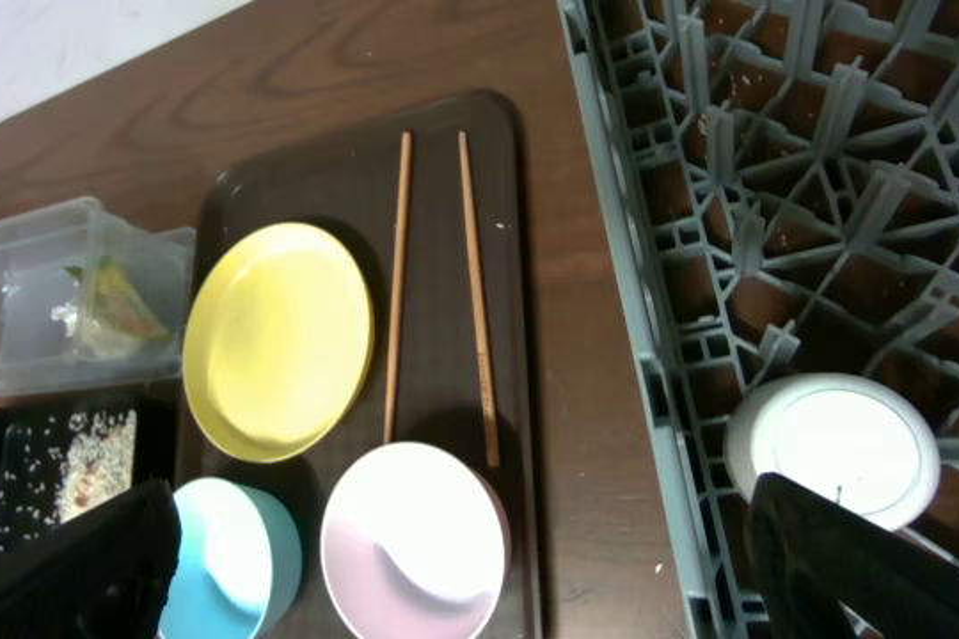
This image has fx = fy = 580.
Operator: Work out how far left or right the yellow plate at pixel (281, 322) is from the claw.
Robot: 13.7cm to the left
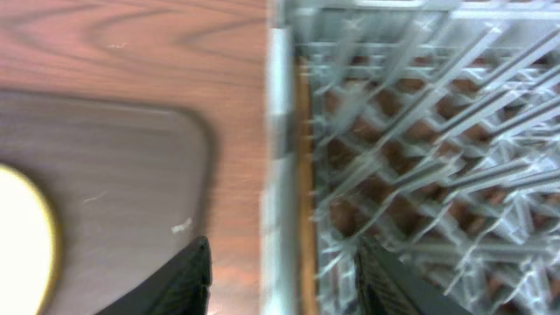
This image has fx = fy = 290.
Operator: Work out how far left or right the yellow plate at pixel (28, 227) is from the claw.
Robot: 21.1cm to the left
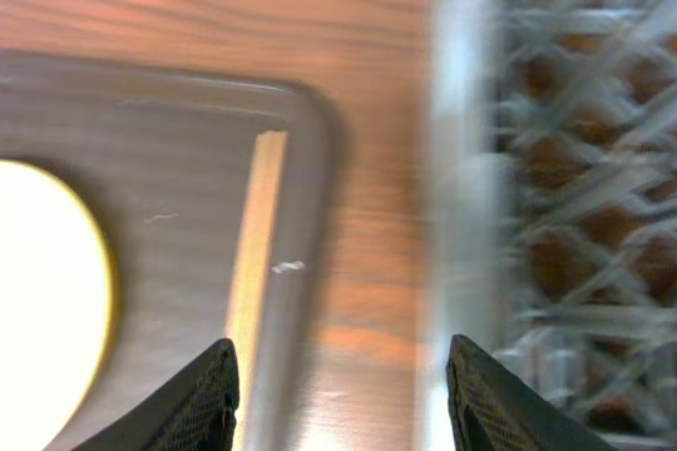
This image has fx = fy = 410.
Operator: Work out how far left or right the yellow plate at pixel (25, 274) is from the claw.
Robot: 18.2cm to the left
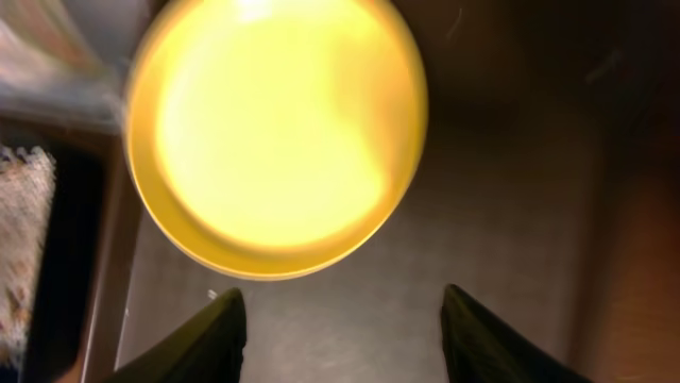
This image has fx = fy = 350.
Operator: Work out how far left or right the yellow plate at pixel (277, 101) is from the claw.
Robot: 3.9cm to the left
